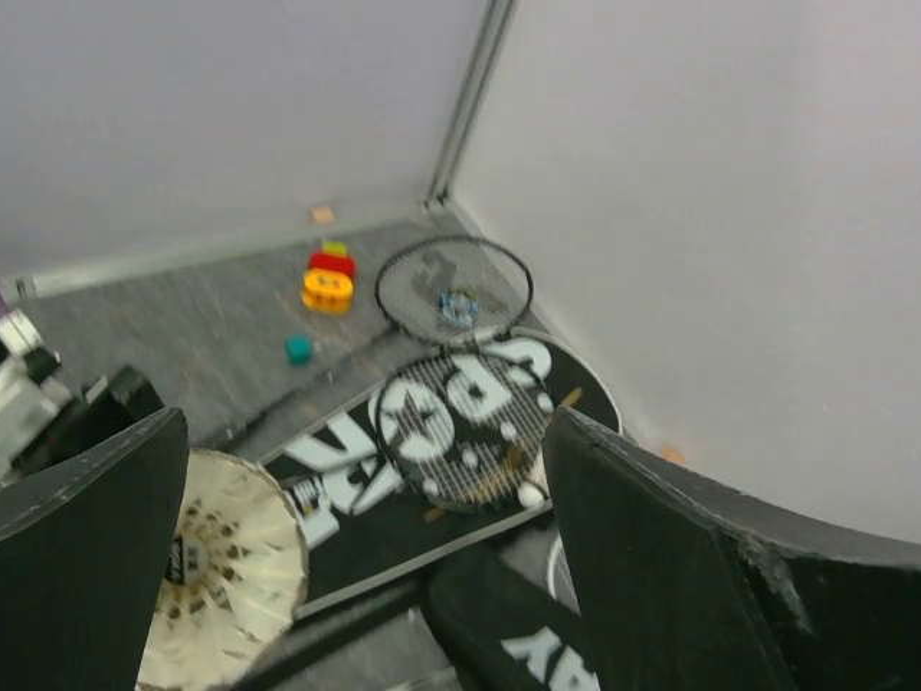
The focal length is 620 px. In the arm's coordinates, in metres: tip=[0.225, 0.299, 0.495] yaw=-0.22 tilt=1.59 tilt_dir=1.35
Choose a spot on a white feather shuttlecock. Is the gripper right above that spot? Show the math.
White feather shuttlecock: at (232, 593)
Going straight down, the gripper lands: below the picture
Error right in the picture ≈ -0.027 m
Error up in the picture ≈ -0.019 m (as if seen from straight overhead; perspective puts the point's pixel above the landing spot)
Picture right, in the arm's axes = (cos(yaw), sin(yaw)) = (cos(-0.22), sin(-0.22)) = (0.976, -0.218)
Picture up, in the arm's axes = (-sin(yaw), cos(yaw)) = (0.218, 0.976)
Move = error right · picture right + error up · picture up = -0.027 · (0.976, -0.218) + (-0.019) · (0.218, 0.976) = (-0.030, -0.013) m
Target = tip + move = (0.225, 0.299) + (-0.030, -0.013) = (0.195, 0.286) m
Distance to move = √((-0.030)² + (-0.013)²) = 0.033 m
Lined up (within 0.02 m)? 0.033 ≥ 0.02, so no
